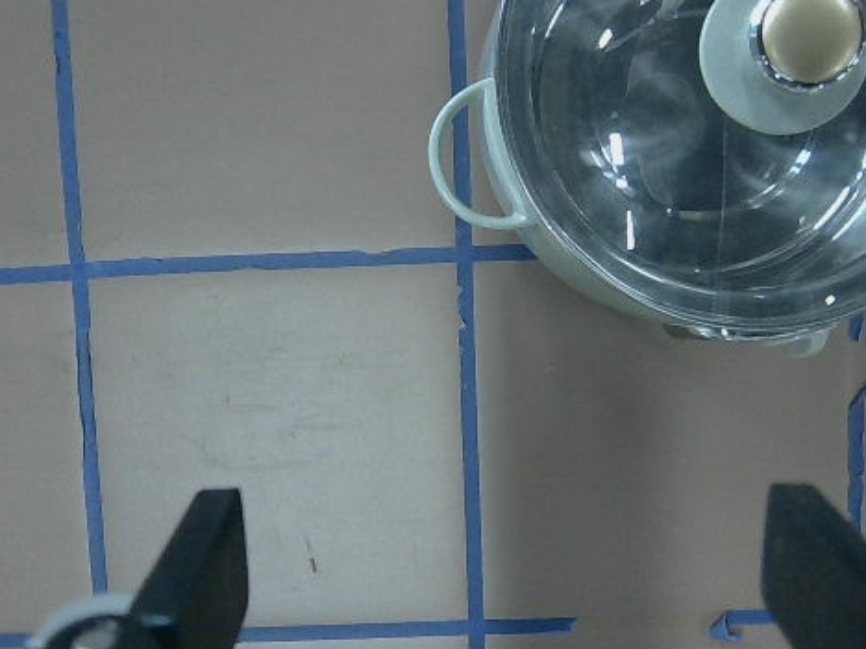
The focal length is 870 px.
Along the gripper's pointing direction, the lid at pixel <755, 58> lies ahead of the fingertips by 20.0 centimeters.
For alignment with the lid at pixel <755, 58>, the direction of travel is right.
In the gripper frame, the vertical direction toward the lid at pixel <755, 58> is up.
